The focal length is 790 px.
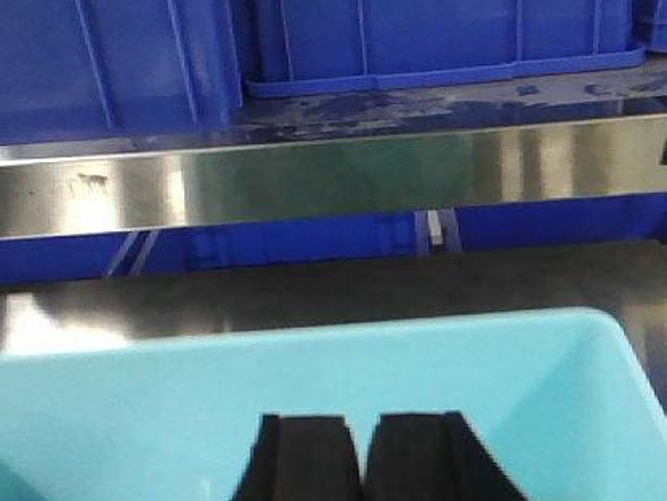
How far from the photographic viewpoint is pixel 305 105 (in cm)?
64.4

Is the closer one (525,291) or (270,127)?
(525,291)

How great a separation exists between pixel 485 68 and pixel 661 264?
9.24 inches

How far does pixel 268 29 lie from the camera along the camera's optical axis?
2.266 ft

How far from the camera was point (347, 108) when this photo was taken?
2.046 ft

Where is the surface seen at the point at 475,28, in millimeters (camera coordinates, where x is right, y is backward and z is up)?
(124, -689, 194)

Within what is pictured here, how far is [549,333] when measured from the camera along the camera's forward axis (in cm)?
34.0

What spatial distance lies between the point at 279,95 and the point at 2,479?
0.417 meters

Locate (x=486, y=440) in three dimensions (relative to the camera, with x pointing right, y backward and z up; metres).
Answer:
(0.071, -0.365, -0.088)

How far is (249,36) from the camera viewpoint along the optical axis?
68.9 centimetres

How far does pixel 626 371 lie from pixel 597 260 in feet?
0.886

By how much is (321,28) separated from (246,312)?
0.915ft

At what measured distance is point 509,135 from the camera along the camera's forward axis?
53.7cm

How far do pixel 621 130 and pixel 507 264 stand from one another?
121 millimetres

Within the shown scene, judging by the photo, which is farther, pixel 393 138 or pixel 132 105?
pixel 132 105

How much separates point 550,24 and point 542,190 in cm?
20.3

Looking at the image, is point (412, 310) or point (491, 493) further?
point (412, 310)

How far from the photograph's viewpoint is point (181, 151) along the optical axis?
21.82 inches

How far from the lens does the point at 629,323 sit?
493 mm

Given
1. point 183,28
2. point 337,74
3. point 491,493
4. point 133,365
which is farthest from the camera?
point 337,74

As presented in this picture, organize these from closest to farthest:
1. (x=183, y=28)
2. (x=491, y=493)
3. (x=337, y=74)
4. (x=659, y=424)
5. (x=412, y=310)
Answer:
(x=491, y=493)
(x=659, y=424)
(x=412, y=310)
(x=183, y=28)
(x=337, y=74)

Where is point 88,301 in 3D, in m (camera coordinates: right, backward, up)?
(-0.179, -0.588, -0.037)

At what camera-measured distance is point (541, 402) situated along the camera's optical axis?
35.5cm
